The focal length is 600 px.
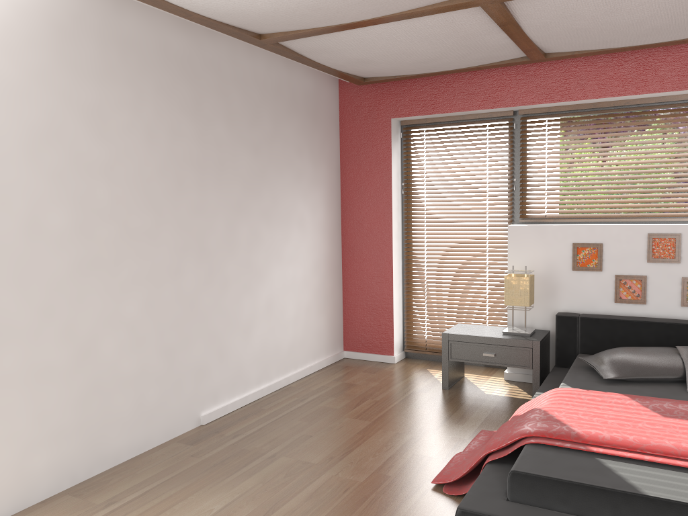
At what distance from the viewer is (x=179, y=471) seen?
10.1ft

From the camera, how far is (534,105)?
14.8 ft

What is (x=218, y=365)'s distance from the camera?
390 centimetres

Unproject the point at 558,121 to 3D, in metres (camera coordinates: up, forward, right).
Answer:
(1.06, 4.62, 1.67)

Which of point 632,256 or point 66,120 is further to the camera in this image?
point 632,256

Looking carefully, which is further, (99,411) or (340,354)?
(340,354)

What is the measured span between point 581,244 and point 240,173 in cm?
248

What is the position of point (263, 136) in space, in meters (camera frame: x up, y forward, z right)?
(0.87, 4.28, -0.58)

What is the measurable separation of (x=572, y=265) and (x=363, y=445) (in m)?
2.07

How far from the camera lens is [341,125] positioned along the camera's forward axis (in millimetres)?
5254

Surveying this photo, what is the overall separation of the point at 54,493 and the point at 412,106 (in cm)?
372

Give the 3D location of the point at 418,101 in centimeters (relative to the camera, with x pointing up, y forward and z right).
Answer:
(129, 490, 61)

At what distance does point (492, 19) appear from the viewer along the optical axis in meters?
3.26

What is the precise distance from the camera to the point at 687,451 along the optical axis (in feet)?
7.80

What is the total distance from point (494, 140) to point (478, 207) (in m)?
0.55

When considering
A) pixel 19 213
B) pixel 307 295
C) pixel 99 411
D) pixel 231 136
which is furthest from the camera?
pixel 307 295

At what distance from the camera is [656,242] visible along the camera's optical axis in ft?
13.4

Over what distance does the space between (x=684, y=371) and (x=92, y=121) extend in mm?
3524

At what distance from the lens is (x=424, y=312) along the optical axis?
5.23 meters

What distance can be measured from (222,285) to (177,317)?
443 mm

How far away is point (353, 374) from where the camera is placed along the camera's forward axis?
4860 millimetres

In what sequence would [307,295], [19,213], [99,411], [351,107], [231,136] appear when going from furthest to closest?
[351,107] > [307,295] > [231,136] > [99,411] > [19,213]

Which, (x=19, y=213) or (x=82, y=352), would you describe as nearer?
(x=19, y=213)
